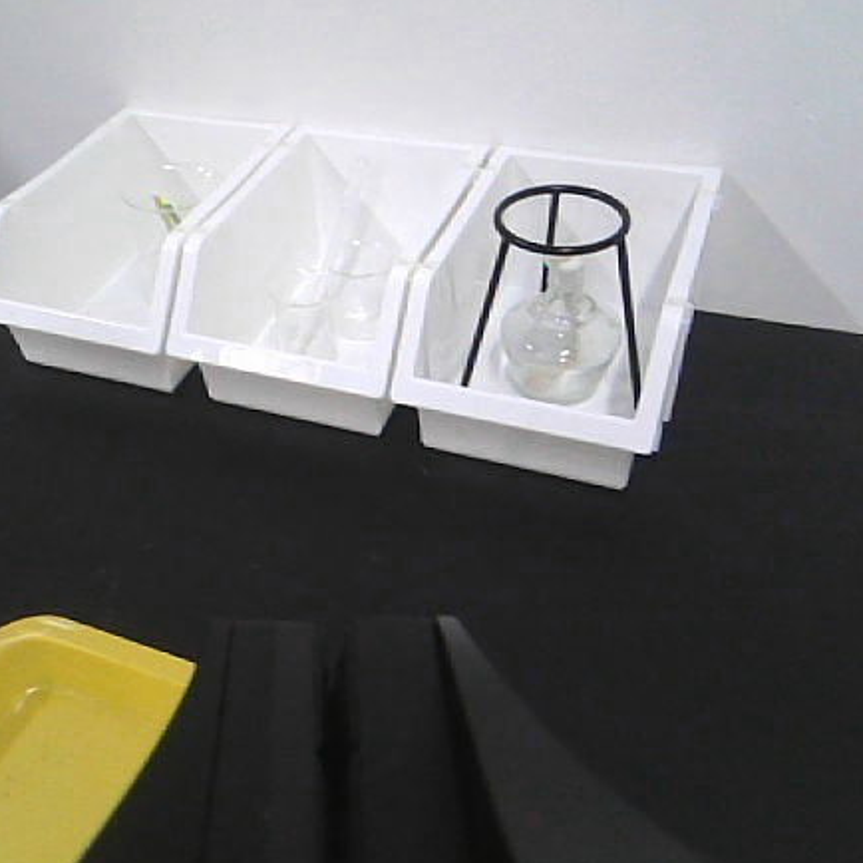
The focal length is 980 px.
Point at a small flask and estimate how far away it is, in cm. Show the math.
Position in the image: (559, 341)
Endpoints: (523, 303), (605, 369)
Size in pixels = √((605 - 523)² + (369 - 303)²) = 105 px
Actual size ≈ 7.1 cm
Distance = focal length · actual size / size in pixels = 980 · 7.1 / 105 = 66.3 cm
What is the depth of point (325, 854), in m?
0.08
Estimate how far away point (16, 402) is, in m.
0.71
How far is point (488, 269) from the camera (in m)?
0.64
